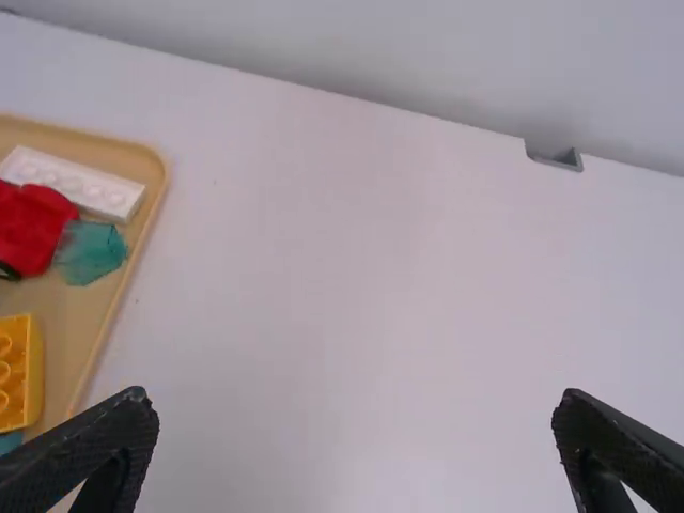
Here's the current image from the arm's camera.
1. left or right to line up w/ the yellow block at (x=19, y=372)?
left
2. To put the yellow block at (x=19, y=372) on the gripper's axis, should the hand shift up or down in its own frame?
down
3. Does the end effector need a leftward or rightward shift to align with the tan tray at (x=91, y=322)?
left
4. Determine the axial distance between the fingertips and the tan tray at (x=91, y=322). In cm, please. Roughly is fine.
15 cm
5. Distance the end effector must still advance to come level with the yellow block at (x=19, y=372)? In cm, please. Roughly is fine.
11 cm
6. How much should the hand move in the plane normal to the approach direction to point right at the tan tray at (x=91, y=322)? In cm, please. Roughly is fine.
17 cm left, 8 cm down
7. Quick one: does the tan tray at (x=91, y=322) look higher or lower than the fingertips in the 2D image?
higher
